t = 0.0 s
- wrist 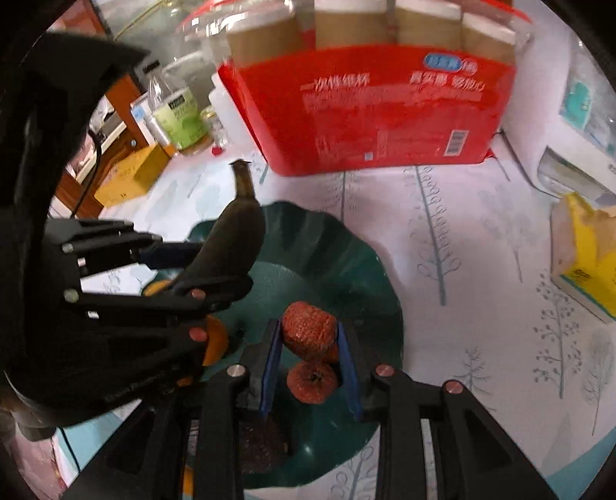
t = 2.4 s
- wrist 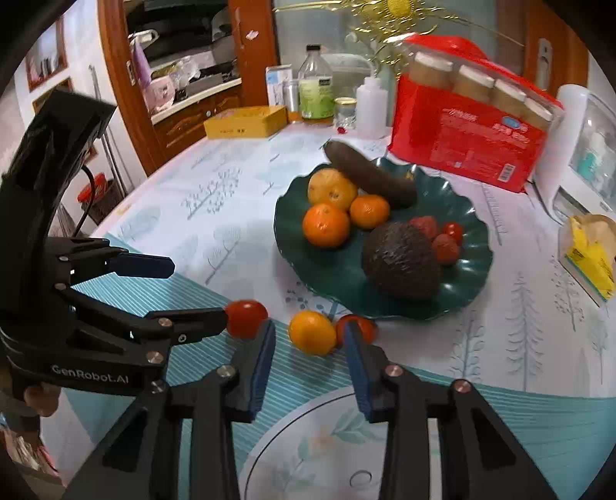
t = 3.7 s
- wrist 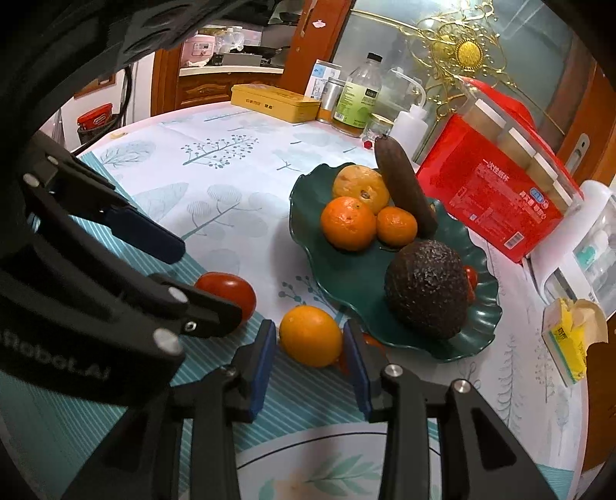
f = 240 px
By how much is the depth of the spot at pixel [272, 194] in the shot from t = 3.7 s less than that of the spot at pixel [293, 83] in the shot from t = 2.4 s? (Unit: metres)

0.181 m.

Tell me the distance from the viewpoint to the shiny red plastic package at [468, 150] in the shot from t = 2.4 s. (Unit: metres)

0.276 m.

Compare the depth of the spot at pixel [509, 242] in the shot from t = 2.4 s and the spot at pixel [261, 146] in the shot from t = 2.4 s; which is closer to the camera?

The spot at pixel [509, 242] in the shot from t = 2.4 s.

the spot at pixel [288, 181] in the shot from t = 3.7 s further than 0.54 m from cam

No.

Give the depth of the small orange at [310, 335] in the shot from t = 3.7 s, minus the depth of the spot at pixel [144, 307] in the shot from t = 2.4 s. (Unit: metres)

-0.095 m.

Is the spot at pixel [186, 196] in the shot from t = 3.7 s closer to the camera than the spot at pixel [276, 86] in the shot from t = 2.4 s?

Yes.

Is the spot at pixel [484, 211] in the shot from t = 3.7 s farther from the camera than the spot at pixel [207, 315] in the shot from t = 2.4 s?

Yes.

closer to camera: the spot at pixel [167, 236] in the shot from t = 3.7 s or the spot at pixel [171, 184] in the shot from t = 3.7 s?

The spot at pixel [167, 236] in the shot from t = 3.7 s.

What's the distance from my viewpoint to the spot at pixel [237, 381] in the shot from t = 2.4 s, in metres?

0.074 m.

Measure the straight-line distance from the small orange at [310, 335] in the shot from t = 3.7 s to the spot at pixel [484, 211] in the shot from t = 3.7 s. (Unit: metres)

0.359 m.

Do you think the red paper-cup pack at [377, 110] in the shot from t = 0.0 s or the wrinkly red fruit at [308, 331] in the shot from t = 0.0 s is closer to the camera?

The wrinkly red fruit.

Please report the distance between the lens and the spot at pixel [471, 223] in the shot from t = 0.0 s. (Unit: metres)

0.185 m.

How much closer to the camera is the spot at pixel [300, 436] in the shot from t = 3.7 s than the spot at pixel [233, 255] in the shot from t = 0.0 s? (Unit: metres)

0.029 m.

